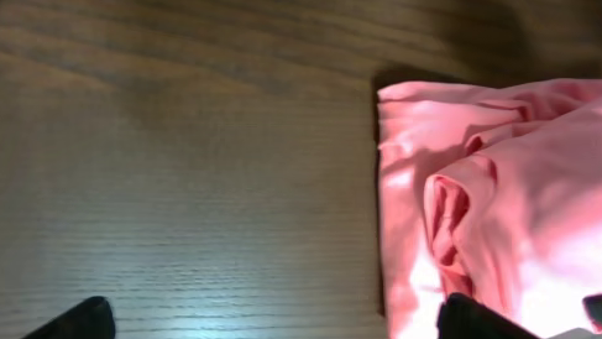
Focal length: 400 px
Is it the case that pixel (382, 330) lies farther from the camera than pixel (186, 265)? True or false?
True

Work out how far pixel (550, 123) is from the camera's viewpoint.
27.5 cm

Now find how far pixel (307, 240) is from pixel (186, 265).
7.9 cm

depth of pixel (307, 240)
26.6 cm

Quick check: how far is pixel (380, 188) from pixel (352, 282)?
6.7 cm

Pixel (320, 165) to pixel (382, 330), how far?
12.9 cm

Camera distance of pixel (320, 165)?
26.5 cm

